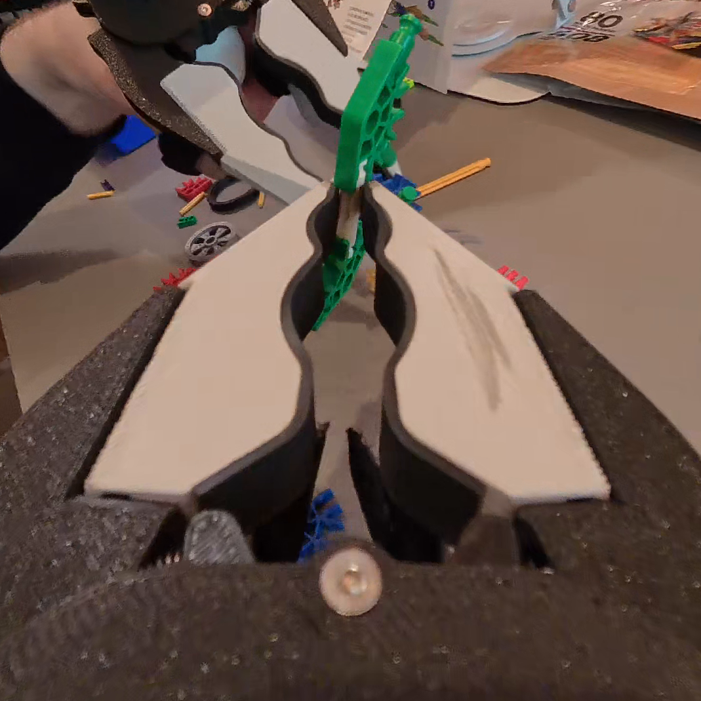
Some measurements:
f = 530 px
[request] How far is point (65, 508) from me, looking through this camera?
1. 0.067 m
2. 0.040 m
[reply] 1
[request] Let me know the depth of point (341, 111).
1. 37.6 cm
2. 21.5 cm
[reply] 2
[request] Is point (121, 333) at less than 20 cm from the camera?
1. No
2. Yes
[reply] 2
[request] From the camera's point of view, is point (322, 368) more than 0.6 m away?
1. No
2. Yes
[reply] 1
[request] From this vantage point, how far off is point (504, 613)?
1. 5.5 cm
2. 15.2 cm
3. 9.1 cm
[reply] 1
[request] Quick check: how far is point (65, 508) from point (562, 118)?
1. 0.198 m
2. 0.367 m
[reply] 2
